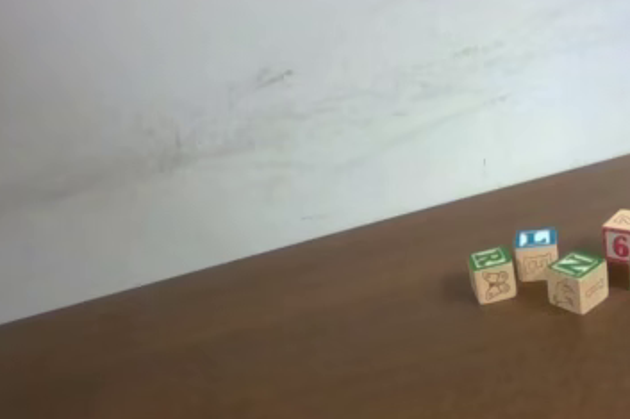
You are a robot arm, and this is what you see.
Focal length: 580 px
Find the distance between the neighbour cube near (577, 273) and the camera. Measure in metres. 0.393 metres.
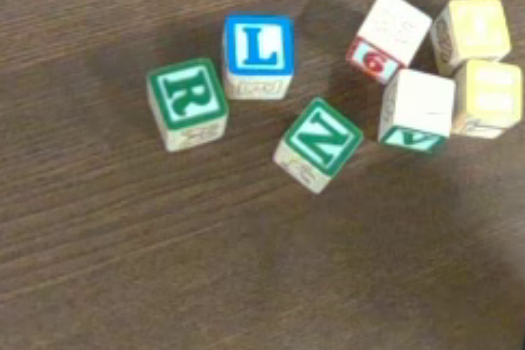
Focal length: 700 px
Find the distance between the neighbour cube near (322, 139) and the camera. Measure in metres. 0.334 metres.
